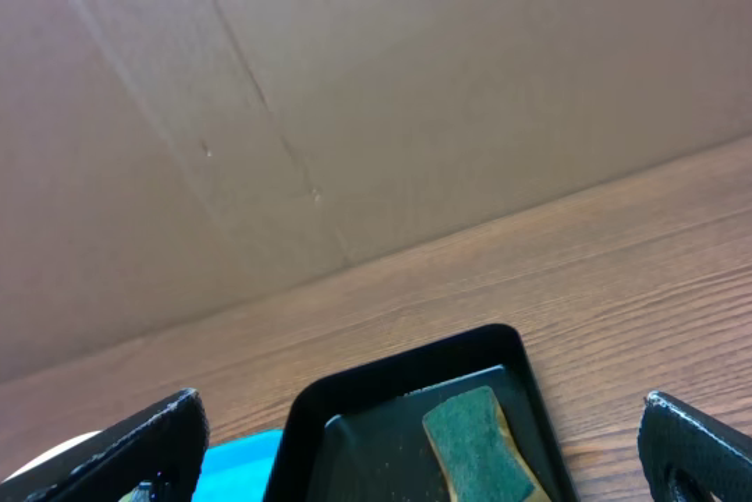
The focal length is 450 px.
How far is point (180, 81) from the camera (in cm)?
54.6
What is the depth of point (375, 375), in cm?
36.7
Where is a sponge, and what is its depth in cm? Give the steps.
Position in the image: (488, 474)
Endpoints: (446, 477), (514, 442)
Span in the image = √((514 - 446)² + (477 - 442)²) = 76 px
Real span ≈ 4.5 cm
Depth = focal length × real span / span in the image = 450 × 4.5 / 76 = 26.6 cm
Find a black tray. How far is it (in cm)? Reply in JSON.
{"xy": [355, 455], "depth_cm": 33.9}
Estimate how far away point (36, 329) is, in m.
0.750
